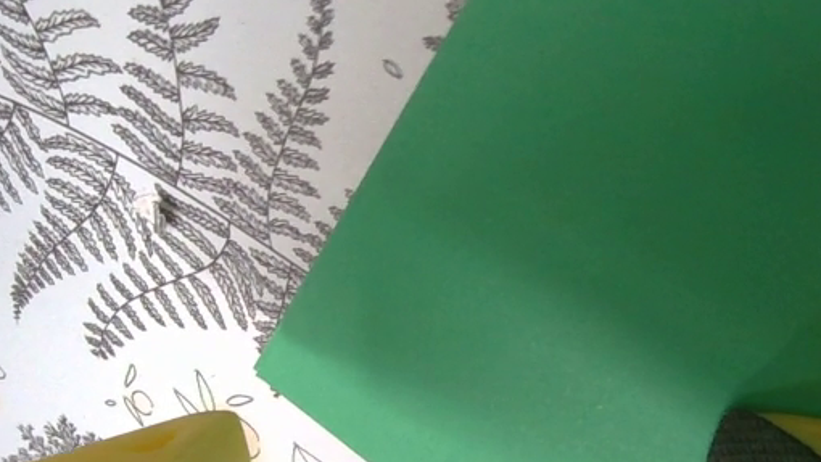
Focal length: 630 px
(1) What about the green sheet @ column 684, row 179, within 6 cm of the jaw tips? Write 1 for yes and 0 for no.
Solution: 1
